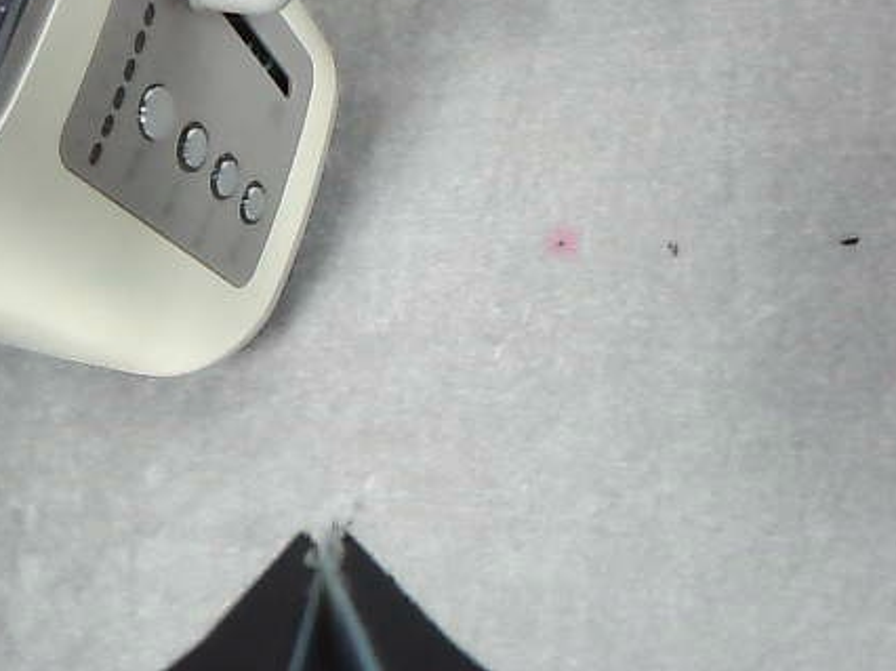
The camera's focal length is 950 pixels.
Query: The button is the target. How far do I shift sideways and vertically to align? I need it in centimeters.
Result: left: 4.8 centimetres, up: 4.4 centimetres
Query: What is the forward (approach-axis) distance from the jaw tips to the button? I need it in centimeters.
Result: about 14.3 centimetres
